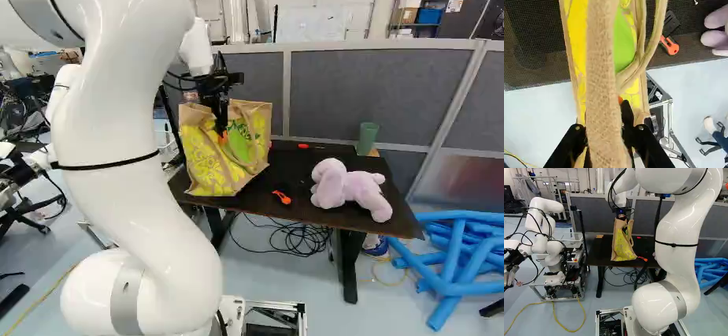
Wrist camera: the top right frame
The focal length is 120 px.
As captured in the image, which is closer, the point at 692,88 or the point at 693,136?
the point at 692,88

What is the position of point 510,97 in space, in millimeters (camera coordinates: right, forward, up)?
(-1013, 1131, -128)

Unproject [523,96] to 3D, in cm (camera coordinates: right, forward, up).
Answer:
(-90.3, 114.9, -11.8)

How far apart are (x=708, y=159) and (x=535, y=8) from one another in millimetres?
3275

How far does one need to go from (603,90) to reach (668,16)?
0.415 m

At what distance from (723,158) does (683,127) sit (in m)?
1.579

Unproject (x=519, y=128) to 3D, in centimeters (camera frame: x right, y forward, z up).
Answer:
(-107.3, 133.1, -49.4)

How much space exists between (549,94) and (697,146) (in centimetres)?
236.2

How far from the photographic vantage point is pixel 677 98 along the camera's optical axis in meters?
1.510

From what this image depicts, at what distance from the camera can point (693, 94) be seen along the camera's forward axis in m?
1.519

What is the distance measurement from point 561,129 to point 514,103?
56.7cm

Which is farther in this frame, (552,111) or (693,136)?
(693,136)

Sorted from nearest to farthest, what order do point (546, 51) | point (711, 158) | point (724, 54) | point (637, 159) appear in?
point (546, 51) → point (724, 54) → point (637, 159) → point (711, 158)

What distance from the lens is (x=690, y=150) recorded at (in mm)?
2161

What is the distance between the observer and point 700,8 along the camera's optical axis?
403 mm

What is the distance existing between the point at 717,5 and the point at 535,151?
208.9 centimetres

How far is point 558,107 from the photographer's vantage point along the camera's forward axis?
1.287 m

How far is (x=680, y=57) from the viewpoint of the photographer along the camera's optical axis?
48.7cm

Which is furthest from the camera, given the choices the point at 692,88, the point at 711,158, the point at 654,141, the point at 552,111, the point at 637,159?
the point at 711,158

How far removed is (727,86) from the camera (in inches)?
61.38

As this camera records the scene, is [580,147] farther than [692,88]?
No

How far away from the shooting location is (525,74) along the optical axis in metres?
0.397

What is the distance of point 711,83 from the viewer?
148.4 centimetres
